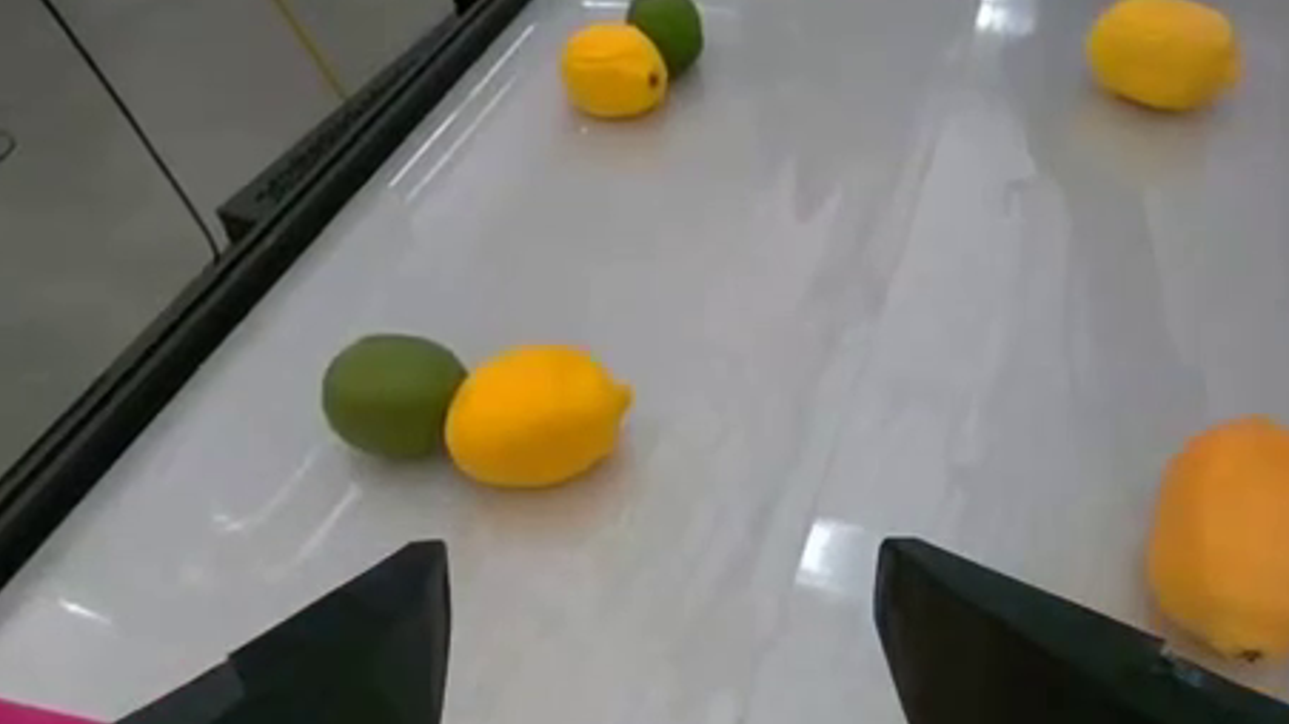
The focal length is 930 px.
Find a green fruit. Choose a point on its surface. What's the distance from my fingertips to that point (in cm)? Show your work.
Where the fingertips would meet: pixel (661, 595), depth ~ 11.0 cm
Green fruit: pixel (392, 380), depth ~ 36.1 cm
Ahead = object depth - fingertip depth = 36.1 - 11.0 = 25.1 cm
Right of the fingertips ~ -8.1 cm
Down from the fingertips ~ -4.0 cm
Total distance = sqrt(ahead**2 + right**2 + down**2) = sqrt(25.1**2 + (-8.1)**2 + (-4.0)**2) = 26.7 cm
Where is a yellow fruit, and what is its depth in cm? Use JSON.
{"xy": [1256, 528], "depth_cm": 25.7}
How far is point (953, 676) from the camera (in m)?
0.087
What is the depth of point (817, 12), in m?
0.579
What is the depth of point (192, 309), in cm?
45.2
